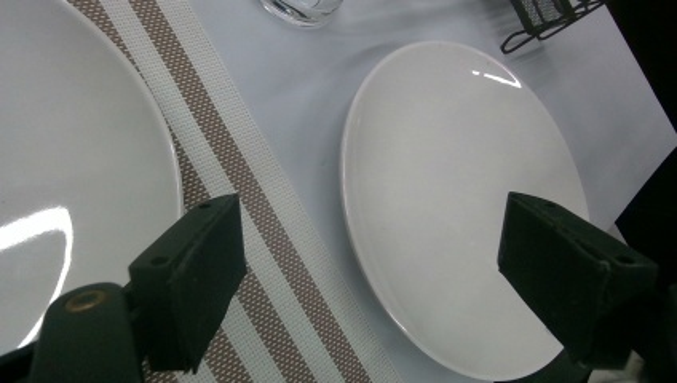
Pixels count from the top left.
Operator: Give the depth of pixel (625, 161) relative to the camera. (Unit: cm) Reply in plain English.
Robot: The estimated depth of pixel (625, 161) from the camera is 35.3 cm.
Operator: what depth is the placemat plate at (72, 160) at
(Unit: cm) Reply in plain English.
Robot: The placemat plate at (72, 160) lies at roughly 13.3 cm from the camera.
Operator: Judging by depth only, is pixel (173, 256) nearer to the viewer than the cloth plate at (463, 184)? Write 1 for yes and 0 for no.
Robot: 1
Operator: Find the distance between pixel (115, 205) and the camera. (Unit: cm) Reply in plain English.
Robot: Seen from the camera, pixel (115, 205) lies at a depth of 13.3 cm.
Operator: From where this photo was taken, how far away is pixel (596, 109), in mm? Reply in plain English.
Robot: Relative to the camera, pixel (596, 109) sits at a depth of 352 mm.
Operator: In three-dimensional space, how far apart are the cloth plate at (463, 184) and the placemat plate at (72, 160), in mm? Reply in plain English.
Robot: Measured point to point, the cloth plate at (463, 184) and the placemat plate at (72, 160) are 207 mm apart.
